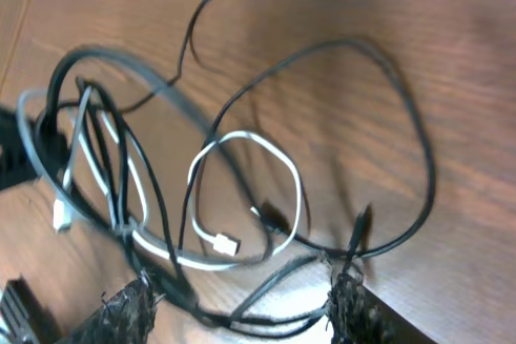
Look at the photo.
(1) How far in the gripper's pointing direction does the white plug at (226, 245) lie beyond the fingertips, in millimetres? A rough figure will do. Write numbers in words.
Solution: two hundred fifteen millimetres
